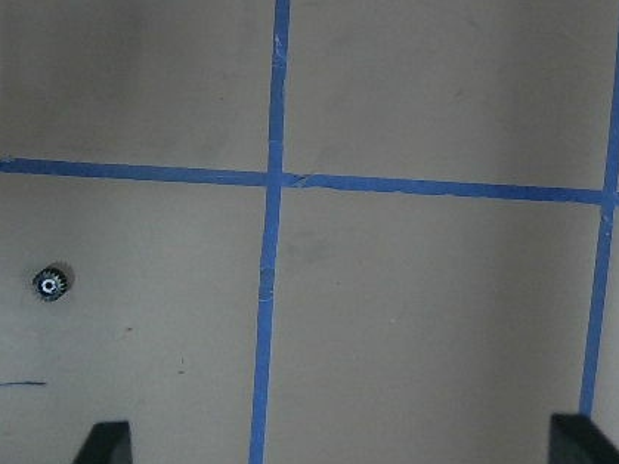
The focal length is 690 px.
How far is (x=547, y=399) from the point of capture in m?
0.52

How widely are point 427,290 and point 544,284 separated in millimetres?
85

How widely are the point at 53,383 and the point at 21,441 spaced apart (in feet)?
0.16

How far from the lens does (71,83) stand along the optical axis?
0.45 m

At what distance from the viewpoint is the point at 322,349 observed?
0.49 meters

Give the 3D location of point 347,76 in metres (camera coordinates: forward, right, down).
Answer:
(0.465, 0.026, -0.106)

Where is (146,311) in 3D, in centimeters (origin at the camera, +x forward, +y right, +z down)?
(47.9, -11.3, 5.5)

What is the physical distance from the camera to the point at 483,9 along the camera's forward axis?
466 mm

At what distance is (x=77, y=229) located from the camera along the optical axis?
1.526 ft

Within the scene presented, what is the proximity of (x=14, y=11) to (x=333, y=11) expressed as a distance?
0.693 ft

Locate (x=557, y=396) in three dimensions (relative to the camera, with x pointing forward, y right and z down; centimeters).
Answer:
(51.7, 18.1, 12.0)

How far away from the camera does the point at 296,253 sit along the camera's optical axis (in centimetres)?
48.2

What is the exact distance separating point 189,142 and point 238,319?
0.13 metres

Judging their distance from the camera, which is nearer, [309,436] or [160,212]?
[160,212]

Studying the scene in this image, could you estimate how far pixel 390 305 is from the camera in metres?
0.49

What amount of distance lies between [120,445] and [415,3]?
394mm

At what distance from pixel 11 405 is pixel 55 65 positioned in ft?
0.78

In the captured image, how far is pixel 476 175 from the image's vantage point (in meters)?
0.48

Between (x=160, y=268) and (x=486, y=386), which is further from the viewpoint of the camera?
(x=486, y=386)

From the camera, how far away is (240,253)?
0.48 metres

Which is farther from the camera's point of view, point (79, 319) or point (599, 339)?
point (599, 339)
